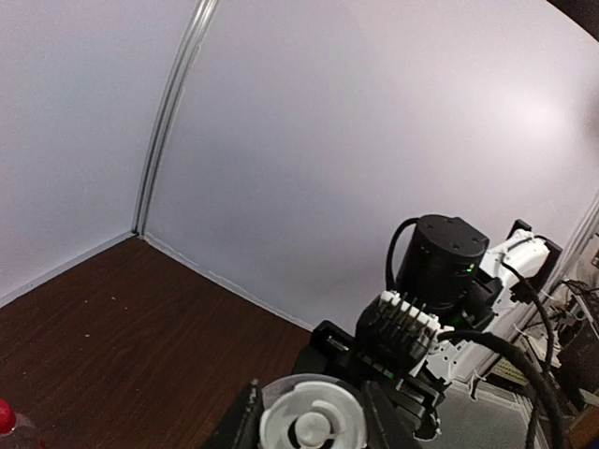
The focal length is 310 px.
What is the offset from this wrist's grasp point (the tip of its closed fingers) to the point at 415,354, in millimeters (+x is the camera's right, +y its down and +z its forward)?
(45, -1, 30)

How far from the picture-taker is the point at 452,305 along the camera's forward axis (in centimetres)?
22.8

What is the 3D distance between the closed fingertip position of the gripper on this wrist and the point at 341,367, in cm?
10.3

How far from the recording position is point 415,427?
0.515 ft

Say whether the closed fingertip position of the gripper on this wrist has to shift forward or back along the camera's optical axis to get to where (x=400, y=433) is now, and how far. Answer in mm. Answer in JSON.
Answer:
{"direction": "back", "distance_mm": 31}

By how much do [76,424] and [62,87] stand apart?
20.44 inches

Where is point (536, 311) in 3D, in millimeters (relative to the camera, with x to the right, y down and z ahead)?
(566, 190, 623)

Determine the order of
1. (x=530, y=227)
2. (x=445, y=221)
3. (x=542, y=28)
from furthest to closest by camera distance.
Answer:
(x=542, y=28) → (x=530, y=227) → (x=445, y=221)

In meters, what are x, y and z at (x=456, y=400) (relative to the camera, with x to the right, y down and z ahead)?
(0.374, 0.420, 0.659)

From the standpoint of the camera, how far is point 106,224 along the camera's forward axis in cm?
65.9

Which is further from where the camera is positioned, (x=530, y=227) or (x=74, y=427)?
(x=530, y=227)

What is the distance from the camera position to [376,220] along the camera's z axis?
0.670 metres

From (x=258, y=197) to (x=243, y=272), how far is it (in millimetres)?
197

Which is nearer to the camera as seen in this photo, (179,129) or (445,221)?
(445,221)

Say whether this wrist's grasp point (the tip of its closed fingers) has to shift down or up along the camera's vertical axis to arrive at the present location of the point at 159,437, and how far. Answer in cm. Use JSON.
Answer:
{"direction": "down", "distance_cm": 23.5}

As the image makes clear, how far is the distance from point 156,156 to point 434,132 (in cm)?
65.9

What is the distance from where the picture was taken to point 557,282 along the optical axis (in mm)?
584

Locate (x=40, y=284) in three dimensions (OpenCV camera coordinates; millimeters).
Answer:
(-520, 99, 456)

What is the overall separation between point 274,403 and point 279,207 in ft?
2.094

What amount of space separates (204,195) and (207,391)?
0.463 meters

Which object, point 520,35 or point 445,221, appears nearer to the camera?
point 445,221

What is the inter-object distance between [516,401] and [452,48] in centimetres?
97.4

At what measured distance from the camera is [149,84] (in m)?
0.590

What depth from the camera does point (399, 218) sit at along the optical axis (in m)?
0.658

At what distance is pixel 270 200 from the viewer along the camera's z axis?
708 millimetres

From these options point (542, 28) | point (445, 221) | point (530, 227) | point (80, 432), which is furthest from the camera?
point (542, 28)

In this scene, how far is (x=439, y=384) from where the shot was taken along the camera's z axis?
1.529 feet
